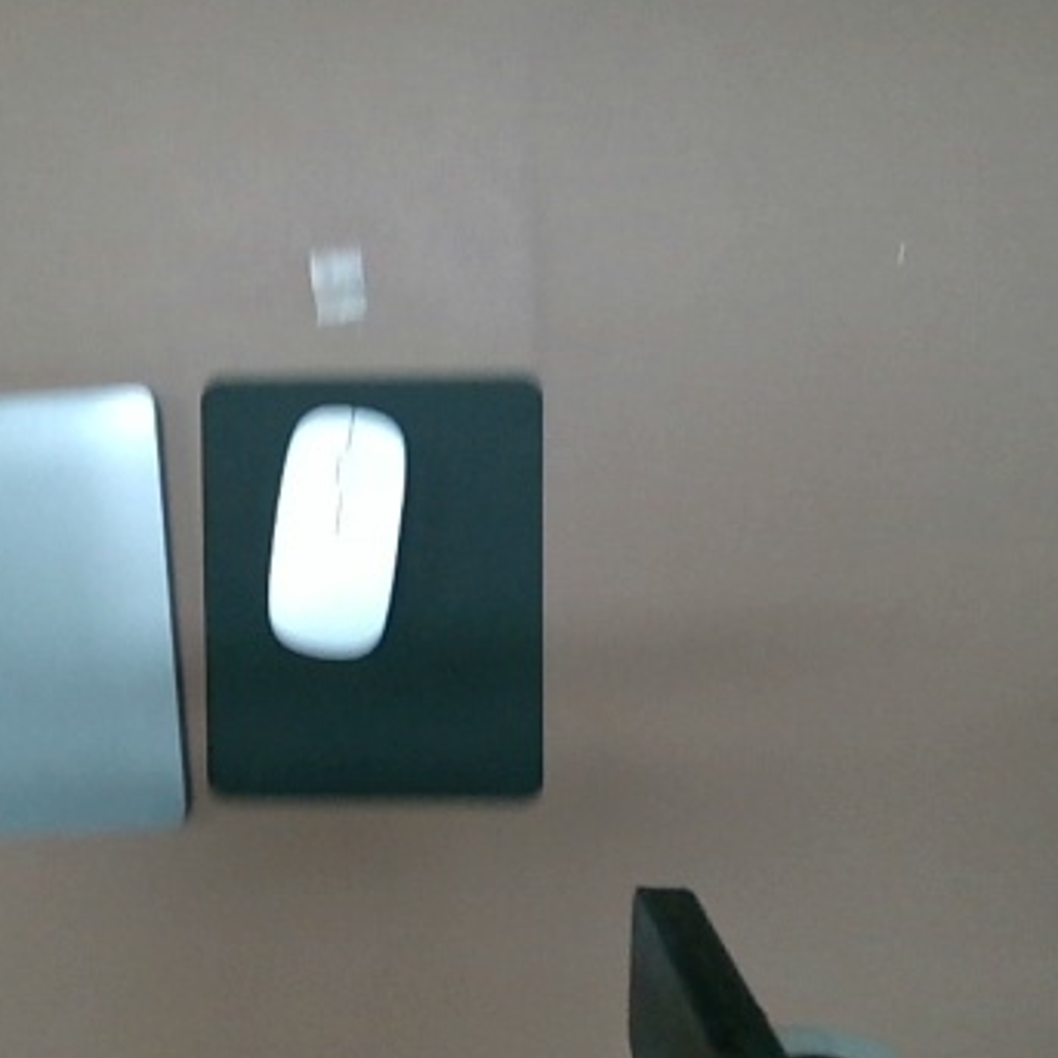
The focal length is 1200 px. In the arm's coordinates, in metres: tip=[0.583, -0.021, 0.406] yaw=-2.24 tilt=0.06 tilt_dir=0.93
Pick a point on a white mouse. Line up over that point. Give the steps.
White mouse: pixel (337, 519)
Where the gripper would land: (387, 516)
Gap right in the picture ≈ -0.024 m
Gap up in the picture ≈ -0.001 m
Picture right, in the arm's axes = (cos(yaw), sin(yaw)) = (cos(-2.24), sin(-2.24)) = (-0.620, -0.784)
Picture up, in the arm's axes = (-sin(yaw), cos(yaw)) = (0.784, -0.620)
Move = gap right × picture right + gap up × picture up = -0.024 × (-0.620, -0.784) + (-0.001) × (0.784, -0.620) = (0.014, 0.019) m
Goal = tip + move = (0.583, -0.021) + (0.014, 0.019) = (0.597, -0.002) m
Distance to move = √(0.014² + 0.019²) = 0.024 m
Lined up before the move (within 0.02 m)? 0.024 ≥ 0.02, so no
